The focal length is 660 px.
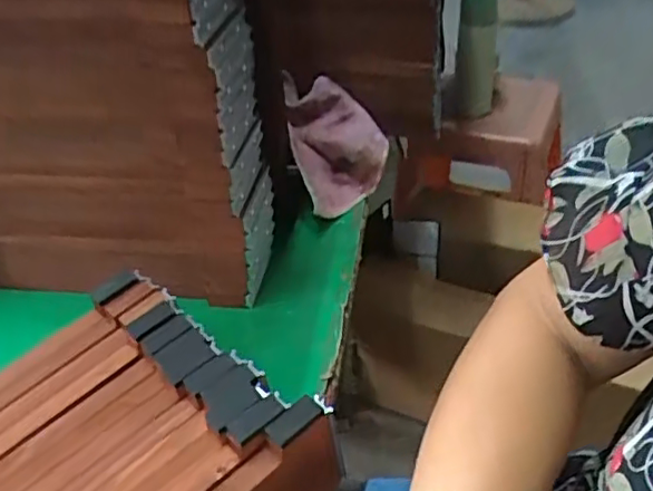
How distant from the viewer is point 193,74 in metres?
0.419

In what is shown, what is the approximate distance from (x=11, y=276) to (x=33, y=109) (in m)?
0.178

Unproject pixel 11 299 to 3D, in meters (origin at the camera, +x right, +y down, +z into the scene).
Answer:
(-0.273, 0.047, 0.575)

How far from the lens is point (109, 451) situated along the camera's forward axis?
37.8cm

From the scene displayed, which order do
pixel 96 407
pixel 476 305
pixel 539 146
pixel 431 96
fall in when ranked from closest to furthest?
pixel 96 407, pixel 431 96, pixel 476 305, pixel 539 146

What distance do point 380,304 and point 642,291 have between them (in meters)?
0.822

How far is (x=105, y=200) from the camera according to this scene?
51.7 centimetres

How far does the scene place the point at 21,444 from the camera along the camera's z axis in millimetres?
393

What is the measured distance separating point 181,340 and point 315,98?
35.1 centimetres

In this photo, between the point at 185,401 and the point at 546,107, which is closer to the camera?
the point at 185,401

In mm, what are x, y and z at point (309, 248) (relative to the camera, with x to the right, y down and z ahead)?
(-16, 3, 597)

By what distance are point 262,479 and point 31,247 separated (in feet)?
1.029

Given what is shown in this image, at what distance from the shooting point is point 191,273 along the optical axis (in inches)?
21.43

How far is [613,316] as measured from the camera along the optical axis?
0.339 metres

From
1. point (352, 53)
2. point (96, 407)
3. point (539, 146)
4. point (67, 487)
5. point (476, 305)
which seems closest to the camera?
point (67, 487)

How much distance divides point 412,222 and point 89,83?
2.522 ft

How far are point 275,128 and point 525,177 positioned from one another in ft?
2.089

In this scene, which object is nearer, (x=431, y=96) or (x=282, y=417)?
(x=282, y=417)

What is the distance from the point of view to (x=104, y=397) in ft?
1.341

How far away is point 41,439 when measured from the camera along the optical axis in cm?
39.0

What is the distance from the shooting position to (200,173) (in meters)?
0.477

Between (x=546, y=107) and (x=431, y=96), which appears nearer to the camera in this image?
(x=431, y=96)

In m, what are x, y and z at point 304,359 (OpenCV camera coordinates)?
(-0.017, 0.089, 0.520)
